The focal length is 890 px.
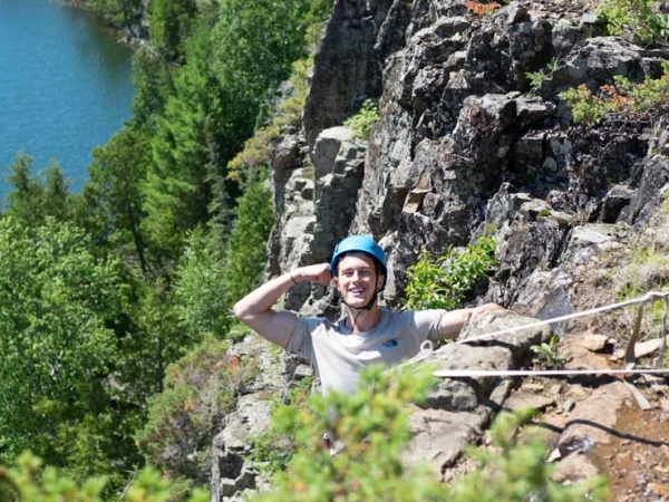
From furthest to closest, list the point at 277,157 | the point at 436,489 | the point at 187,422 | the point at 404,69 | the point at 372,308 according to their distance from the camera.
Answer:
the point at 277,157, the point at 187,422, the point at 404,69, the point at 372,308, the point at 436,489

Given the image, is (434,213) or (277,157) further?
(277,157)

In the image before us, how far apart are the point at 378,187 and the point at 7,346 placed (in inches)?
733

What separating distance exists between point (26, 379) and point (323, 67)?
15318 millimetres

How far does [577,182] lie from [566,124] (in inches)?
38.2

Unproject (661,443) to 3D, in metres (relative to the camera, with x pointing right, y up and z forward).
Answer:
(2.01, -1.18, 5.50)

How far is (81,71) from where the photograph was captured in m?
72.8

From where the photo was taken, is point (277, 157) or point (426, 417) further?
point (277, 157)

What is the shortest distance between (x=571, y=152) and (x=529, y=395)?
5.50 meters

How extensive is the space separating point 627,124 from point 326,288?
11.5 meters

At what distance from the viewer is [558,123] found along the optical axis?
11.3m

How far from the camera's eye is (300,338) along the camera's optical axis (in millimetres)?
6859

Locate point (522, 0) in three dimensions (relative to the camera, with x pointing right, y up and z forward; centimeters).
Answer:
(287, 383, 1364)

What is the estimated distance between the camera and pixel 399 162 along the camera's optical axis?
15721 millimetres

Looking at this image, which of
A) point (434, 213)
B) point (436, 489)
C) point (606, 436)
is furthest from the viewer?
point (434, 213)

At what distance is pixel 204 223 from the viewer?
47.9 metres

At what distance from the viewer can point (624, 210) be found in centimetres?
914

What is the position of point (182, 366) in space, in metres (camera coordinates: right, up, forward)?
(-4.79, -3.63, 27.80)

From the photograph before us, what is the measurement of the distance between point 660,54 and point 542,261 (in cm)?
360

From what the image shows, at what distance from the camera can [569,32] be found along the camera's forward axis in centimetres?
1220

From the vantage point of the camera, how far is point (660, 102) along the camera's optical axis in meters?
9.83

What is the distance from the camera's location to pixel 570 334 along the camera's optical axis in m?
6.72

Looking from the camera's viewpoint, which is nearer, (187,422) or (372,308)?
(372,308)
